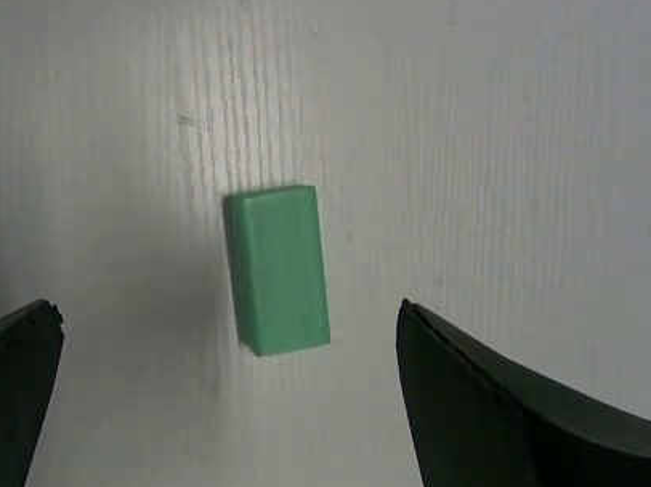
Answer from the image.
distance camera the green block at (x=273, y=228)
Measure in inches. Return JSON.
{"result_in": 8.9}
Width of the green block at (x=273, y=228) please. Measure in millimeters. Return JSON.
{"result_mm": 33}
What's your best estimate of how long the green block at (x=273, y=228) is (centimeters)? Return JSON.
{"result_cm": 5.9}
